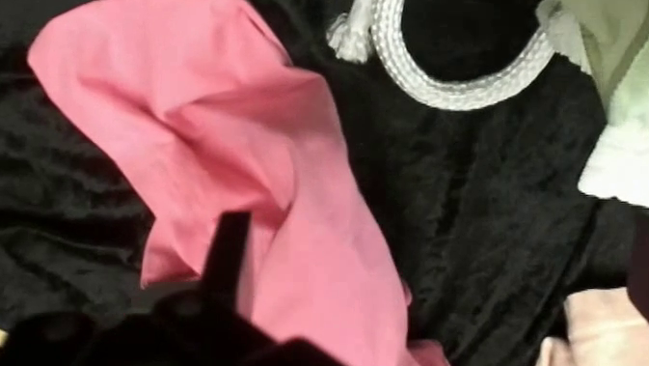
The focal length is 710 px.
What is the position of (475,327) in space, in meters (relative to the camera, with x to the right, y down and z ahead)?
(0.087, 0.083, 0.416)

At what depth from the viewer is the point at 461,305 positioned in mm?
409

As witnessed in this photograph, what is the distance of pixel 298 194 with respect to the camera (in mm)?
284

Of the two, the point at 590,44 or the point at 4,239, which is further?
the point at 4,239

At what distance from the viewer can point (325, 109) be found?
1.029ft

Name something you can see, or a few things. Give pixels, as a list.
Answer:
- white cord [459,95]
- pink cloth [270,175]

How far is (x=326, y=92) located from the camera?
0.325 metres

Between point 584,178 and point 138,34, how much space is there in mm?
232

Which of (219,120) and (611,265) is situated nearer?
(219,120)

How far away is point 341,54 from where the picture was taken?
327mm

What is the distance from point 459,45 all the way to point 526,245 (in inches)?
4.78

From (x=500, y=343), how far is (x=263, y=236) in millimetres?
175

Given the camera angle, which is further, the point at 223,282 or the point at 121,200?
the point at 121,200

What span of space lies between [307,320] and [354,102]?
10.9cm

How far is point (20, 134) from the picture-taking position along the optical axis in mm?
360

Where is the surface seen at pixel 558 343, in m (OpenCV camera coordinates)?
(0.129, 0.088, 0.400)

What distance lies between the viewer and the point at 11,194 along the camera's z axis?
1.237 feet

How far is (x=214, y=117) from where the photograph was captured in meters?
0.334
